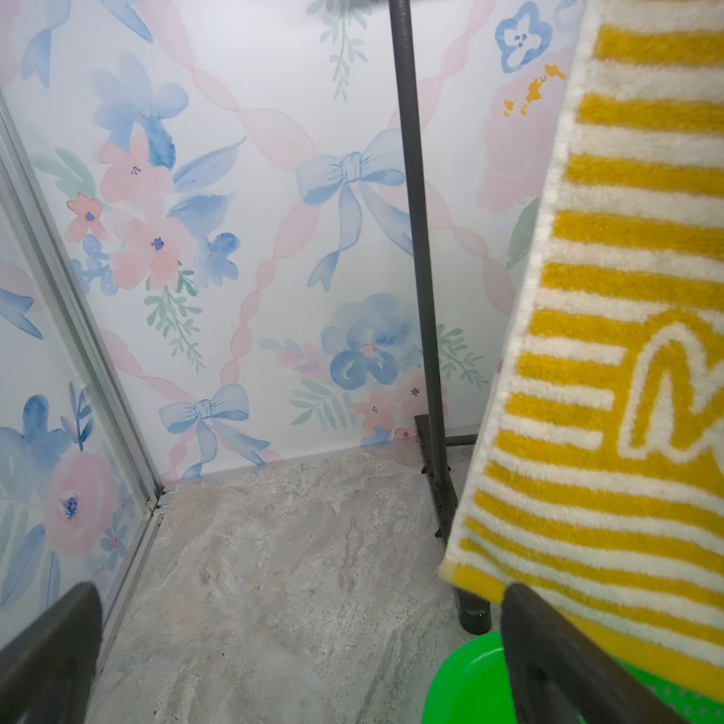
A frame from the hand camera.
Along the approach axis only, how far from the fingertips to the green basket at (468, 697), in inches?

The green basket at (468, 697) is 2.9 in ahead.

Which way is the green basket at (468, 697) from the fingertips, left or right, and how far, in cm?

Approximately 9.8 cm right.

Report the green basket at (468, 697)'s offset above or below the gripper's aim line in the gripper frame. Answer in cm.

Shift 19.4 cm down.

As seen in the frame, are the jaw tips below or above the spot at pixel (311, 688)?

In the frame, the jaw tips are above the spot at pixel (311, 688).

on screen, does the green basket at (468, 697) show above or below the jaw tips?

In the image, the green basket at (468, 697) is below the jaw tips.

